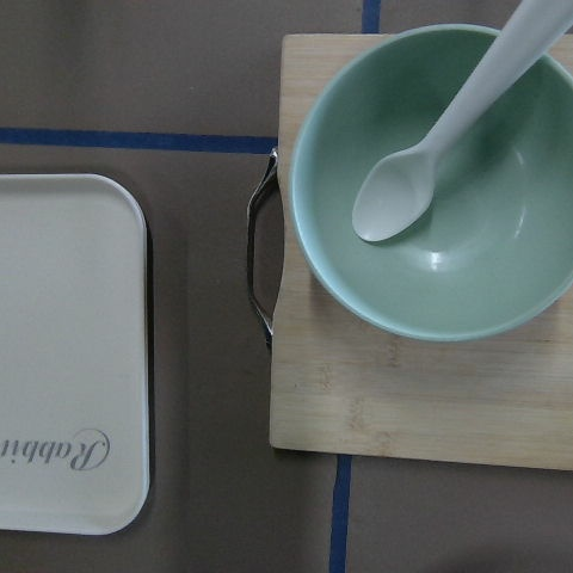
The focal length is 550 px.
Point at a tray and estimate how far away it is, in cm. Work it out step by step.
Pixel: (54, 357)
Edge pixels: (54, 176), (54, 531)
Apparent size = 531 - 176 = 355 px
Actual size ≈ 22.6 cm
Depth = focal length · actual size / apparent size = 550 · 22.6 / 355 = 35.0 cm
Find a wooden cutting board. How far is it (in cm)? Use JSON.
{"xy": [542, 394], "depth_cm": 31.0}
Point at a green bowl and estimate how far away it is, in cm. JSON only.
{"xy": [507, 233], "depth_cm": 27.7}
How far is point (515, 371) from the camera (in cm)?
31.1
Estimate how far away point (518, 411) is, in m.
0.31
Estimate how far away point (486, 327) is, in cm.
23.7
